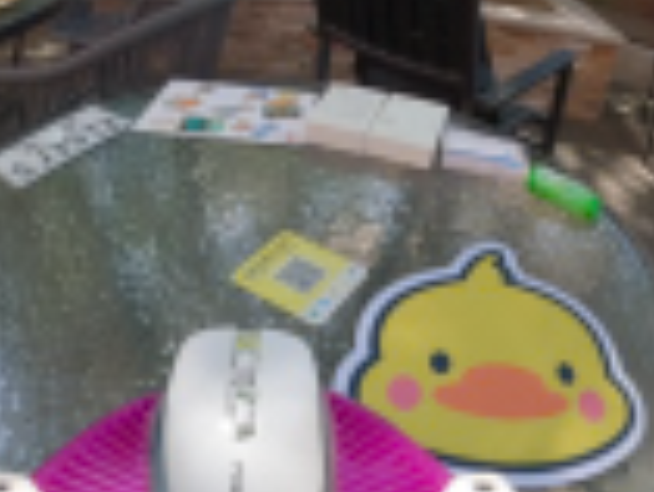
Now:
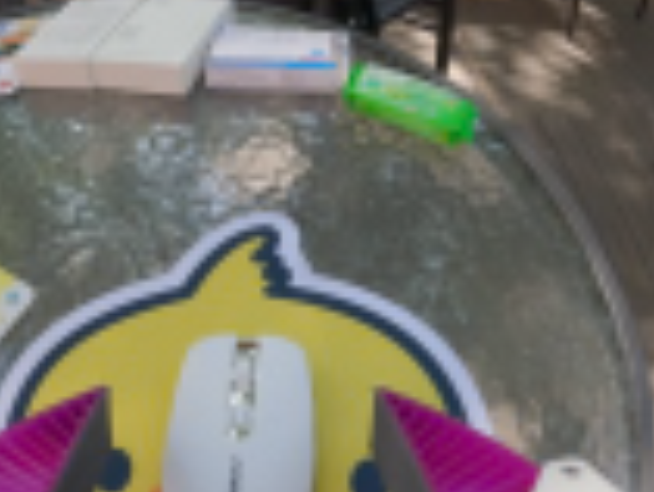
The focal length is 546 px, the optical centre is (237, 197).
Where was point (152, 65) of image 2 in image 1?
[410, 145]
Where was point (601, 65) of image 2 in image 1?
out of view
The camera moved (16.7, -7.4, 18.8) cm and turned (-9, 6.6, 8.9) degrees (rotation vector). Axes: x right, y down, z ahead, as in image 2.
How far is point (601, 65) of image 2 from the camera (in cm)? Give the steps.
Same point in image 1: out of view, so can't triangulate
Depth by eye ≈ 171.3 cm
